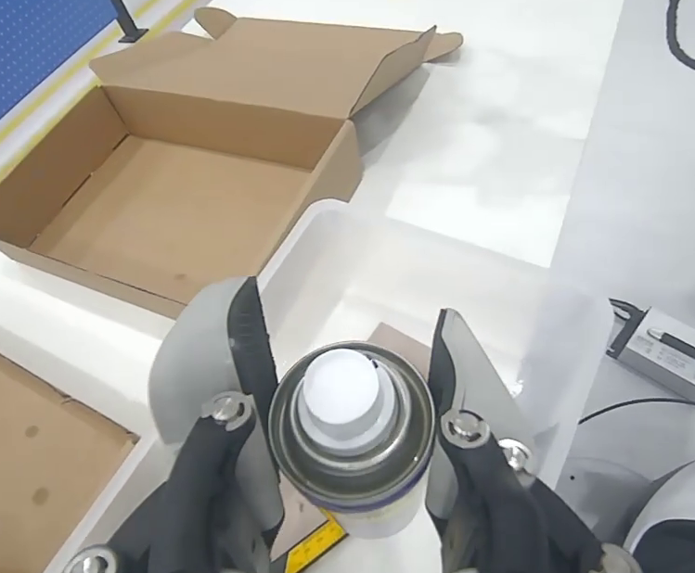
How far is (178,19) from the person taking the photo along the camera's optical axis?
2488 millimetres

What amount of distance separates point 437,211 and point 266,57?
0.301 m

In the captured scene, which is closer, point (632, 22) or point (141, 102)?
point (141, 102)

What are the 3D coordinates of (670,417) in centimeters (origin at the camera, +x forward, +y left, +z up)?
(93.4, -70.9, -28.5)

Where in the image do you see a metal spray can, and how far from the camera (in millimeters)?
(354,437), 106 millimeters

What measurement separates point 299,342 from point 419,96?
32.4cm

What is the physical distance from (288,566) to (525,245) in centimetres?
30.7

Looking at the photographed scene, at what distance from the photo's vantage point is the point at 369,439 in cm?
10.6

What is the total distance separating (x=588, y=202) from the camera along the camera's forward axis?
131.1 centimetres

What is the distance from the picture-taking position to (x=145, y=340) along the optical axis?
1.270ft

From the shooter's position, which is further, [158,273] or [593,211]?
[593,211]

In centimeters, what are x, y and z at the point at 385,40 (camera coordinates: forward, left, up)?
(58.1, -4.9, 31.4)

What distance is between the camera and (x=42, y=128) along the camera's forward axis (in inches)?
84.22

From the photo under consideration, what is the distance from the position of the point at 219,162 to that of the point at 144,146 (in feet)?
0.369

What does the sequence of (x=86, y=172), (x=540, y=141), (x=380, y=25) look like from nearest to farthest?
(x=540, y=141) → (x=86, y=172) → (x=380, y=25)

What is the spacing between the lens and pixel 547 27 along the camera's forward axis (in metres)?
0.554

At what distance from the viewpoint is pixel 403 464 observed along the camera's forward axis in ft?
0.351

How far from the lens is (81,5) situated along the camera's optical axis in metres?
2.274

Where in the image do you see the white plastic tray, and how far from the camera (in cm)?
(340, 216), 30.5 cm
